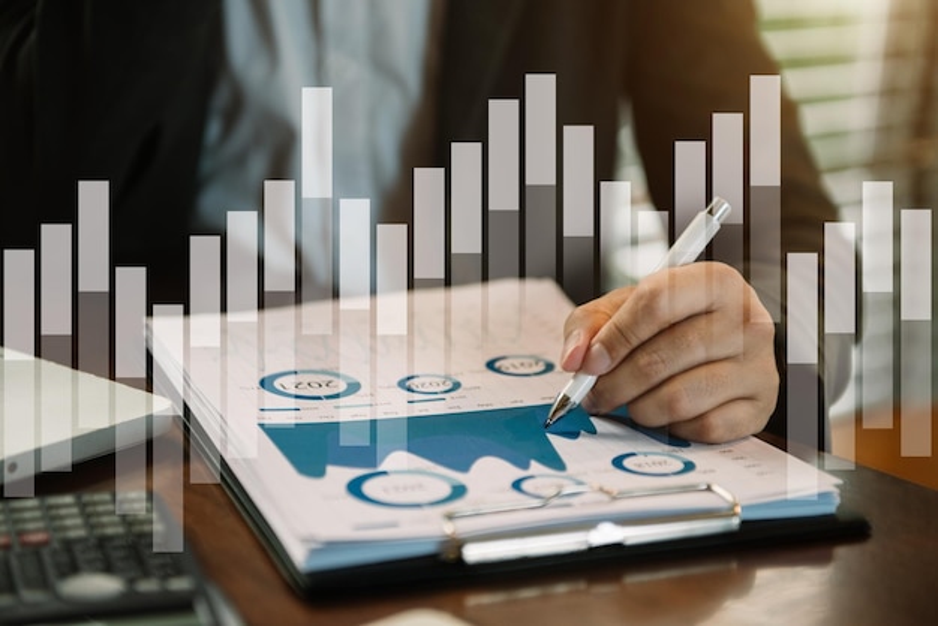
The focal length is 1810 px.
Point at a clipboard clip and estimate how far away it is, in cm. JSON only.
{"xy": [588, 530], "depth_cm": 68.7}
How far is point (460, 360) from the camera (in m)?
0.881
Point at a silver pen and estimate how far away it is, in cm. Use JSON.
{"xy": [673, 258], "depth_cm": 82.4}
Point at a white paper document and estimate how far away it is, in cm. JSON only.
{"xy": [445, 430], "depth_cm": 77.5}
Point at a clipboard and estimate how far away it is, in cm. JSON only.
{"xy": [544, 542], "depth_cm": 68.2}
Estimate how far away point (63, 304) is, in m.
0.998
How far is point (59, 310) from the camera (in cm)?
98.4
